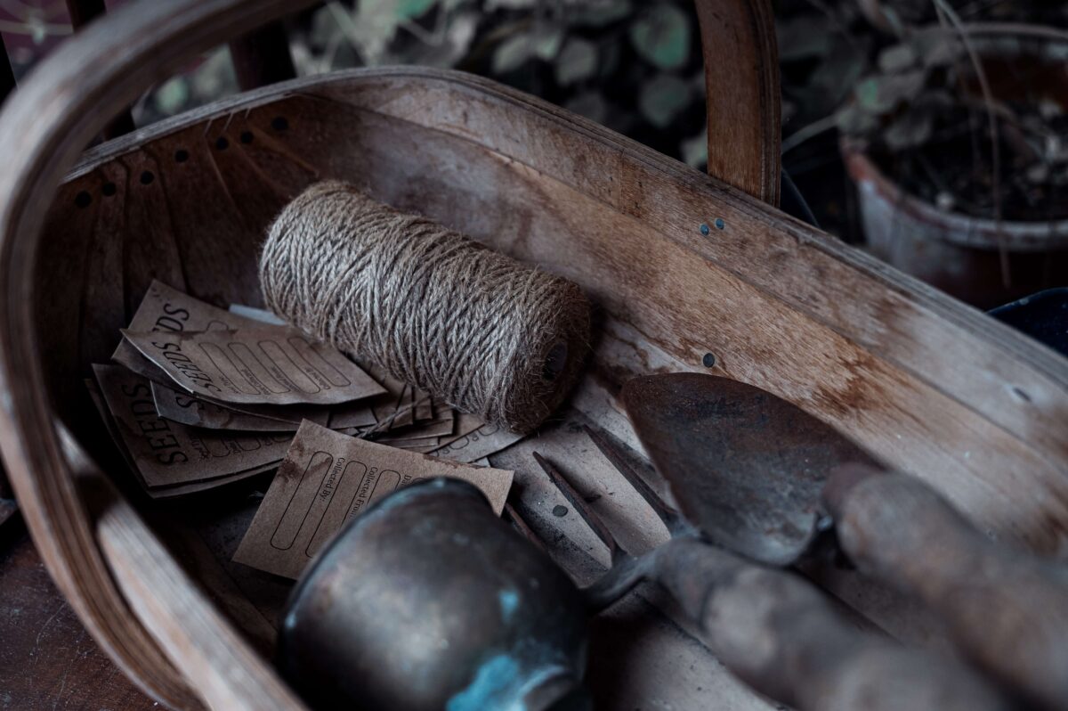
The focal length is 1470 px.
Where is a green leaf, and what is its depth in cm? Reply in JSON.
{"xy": [888, 91], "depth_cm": 84.7}
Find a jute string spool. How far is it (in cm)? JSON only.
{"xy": [426, 303], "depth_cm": 53.8}
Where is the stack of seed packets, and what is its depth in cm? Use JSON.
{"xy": [253, 396], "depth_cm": 54.0}
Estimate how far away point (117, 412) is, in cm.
52.6
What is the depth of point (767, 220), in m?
0.496
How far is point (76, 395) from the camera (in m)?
0.540
